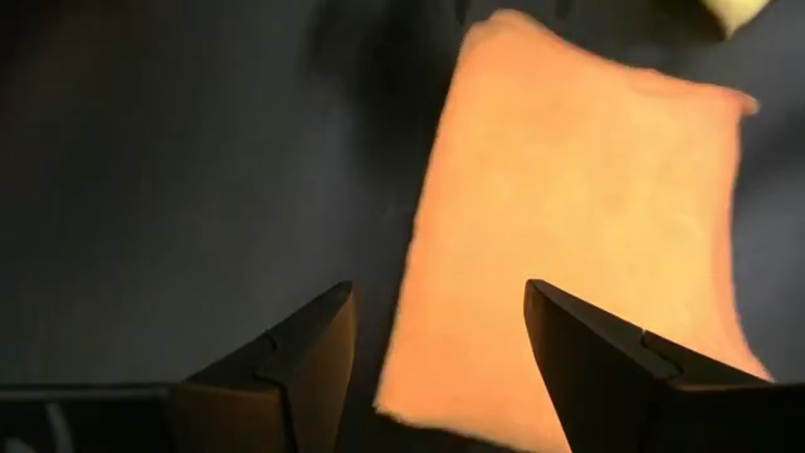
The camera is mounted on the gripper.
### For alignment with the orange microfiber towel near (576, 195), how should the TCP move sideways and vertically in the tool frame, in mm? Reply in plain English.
To face the orange microfiber towel near (576, 195) head-on, the hand should translate 73 millimeters to the right and 3 millimeters up.

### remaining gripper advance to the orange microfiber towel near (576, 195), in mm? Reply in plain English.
Looking down the gripper's axis, the fingertips are behind the orange microfiber towel near (576, 195) by 96 millimeters.

